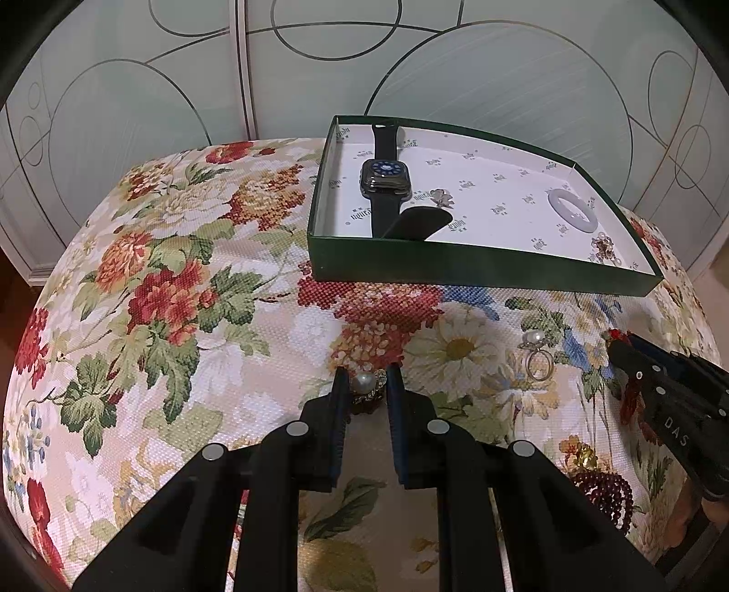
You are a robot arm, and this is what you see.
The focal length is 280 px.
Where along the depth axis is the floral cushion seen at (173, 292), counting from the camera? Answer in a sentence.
The camera is 0.152 m from the floral cushion seen at (173, 292).

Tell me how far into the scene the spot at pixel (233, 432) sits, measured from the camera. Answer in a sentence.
The depth is 0.110 m.

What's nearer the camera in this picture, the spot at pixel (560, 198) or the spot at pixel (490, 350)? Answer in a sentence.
That would be the spot at pixel (490, 350).

